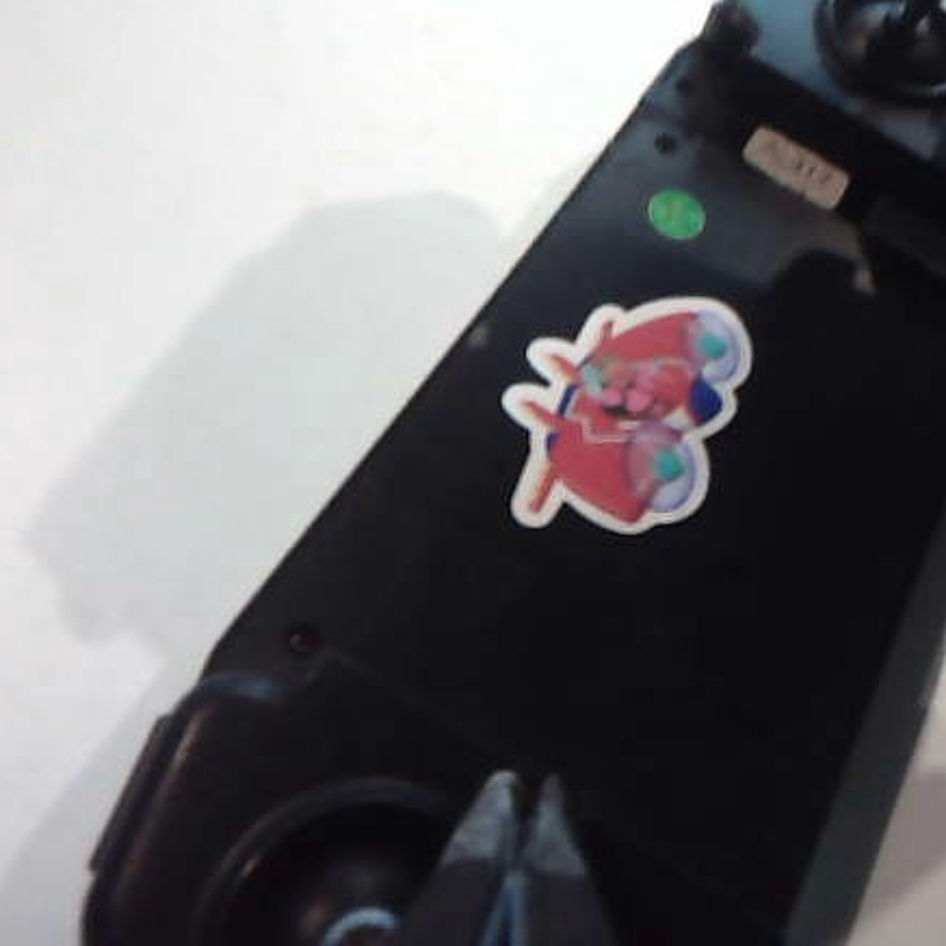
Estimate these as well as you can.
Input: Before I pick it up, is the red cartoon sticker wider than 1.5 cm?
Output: yes
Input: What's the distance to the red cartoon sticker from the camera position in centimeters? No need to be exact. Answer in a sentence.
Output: From the viewpoint of this photo, the red cartoon sticker is 15 cm away.
